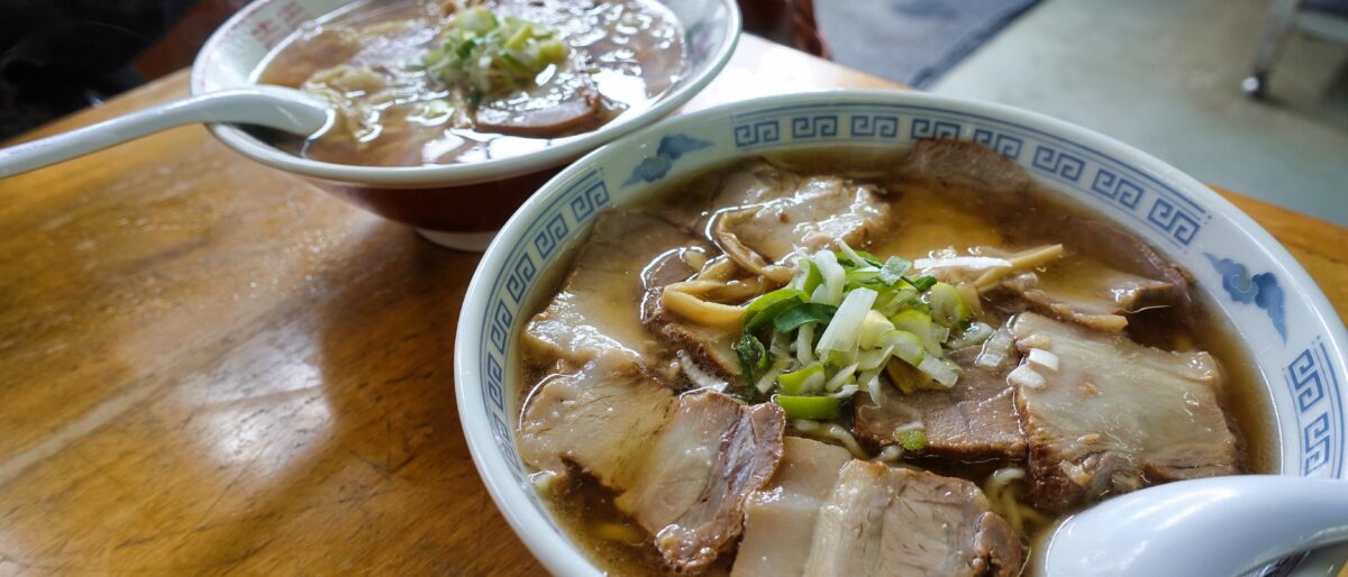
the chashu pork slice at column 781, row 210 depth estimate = 24.2 cm
